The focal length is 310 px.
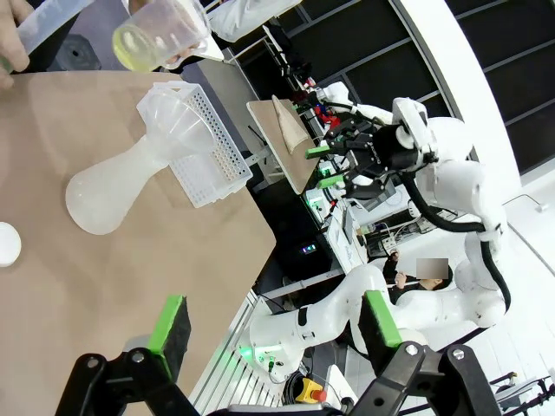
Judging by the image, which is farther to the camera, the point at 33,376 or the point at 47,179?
the point at 47,179

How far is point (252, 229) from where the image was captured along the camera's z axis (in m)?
0.852

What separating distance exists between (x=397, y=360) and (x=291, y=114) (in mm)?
2479

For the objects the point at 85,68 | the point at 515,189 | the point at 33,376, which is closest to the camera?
the point at 33,376

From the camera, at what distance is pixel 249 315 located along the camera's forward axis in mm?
901

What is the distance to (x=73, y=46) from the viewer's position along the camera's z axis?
1064mm

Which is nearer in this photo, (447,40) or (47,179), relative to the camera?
(47,179)

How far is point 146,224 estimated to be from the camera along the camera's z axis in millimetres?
517

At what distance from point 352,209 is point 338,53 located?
8.814ft

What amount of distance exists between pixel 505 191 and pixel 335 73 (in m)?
3.322

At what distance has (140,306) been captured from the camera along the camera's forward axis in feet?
1.422

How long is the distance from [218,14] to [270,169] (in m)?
1.448

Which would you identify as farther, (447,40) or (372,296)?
(447,40)

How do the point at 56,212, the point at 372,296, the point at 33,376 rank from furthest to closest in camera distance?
the point at 56,212 > the point at 33,376 > the point at 372,296

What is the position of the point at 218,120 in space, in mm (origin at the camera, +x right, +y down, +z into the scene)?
(-152, -240, 785)

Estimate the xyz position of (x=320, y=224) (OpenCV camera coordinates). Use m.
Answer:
(0.278, 0.075, 1.963)

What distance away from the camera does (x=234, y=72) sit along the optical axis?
447.4 cm

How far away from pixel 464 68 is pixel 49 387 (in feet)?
16.441

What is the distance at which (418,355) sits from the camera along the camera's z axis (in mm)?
98

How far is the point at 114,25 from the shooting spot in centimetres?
210.7

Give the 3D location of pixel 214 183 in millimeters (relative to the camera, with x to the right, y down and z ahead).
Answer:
(-156, -75, 783)

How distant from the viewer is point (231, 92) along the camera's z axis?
3.994 meters

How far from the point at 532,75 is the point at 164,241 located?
5.349 metres
